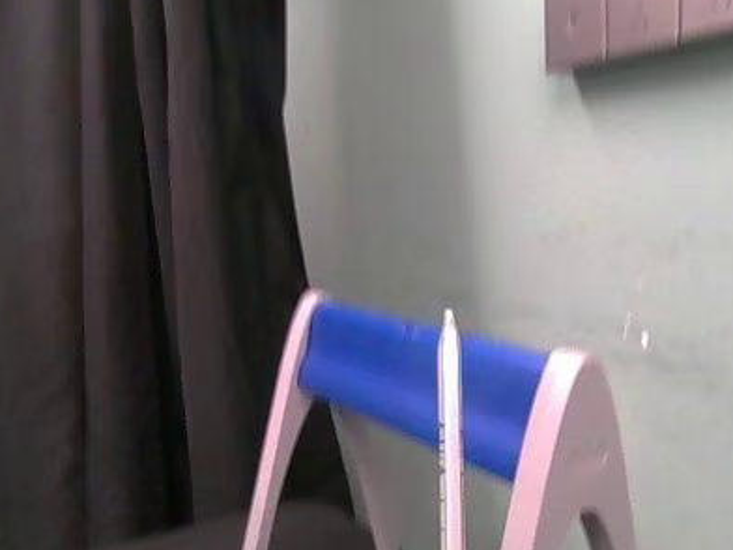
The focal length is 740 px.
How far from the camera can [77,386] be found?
1.15 metres

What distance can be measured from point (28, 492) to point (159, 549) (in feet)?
1.72

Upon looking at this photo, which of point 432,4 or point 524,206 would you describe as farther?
point 432,4

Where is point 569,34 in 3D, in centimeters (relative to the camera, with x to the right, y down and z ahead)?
(21.5, -25.3, 78.7)

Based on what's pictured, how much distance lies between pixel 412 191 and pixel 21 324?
0.63m

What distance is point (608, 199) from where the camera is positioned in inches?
31.69

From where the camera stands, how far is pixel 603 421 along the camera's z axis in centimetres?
35.9

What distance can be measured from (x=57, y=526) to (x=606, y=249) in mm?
933

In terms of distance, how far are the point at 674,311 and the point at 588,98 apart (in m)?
0.26

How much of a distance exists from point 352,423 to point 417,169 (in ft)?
1.93

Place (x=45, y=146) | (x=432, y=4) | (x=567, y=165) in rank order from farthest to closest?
(x=45, y=146) > (x=432, y=4) > (x=567, y=165)

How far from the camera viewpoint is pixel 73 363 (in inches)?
45.18

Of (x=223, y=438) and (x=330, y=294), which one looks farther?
(x=330, y=294)

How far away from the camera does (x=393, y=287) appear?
1.21m

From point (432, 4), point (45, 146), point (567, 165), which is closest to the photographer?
point (567, 165)

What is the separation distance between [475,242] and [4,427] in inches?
30.85

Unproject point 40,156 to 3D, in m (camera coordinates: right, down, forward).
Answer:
(-0.484, -0.175, 1.139)

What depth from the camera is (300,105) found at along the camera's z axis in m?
1.44

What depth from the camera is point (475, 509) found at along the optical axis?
1.06m

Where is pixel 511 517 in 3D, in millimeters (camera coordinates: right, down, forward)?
(72, 121, 355)

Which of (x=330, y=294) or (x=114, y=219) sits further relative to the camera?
(x=330, y=294)

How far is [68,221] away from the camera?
114.0 cm

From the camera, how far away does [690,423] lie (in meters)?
0.72
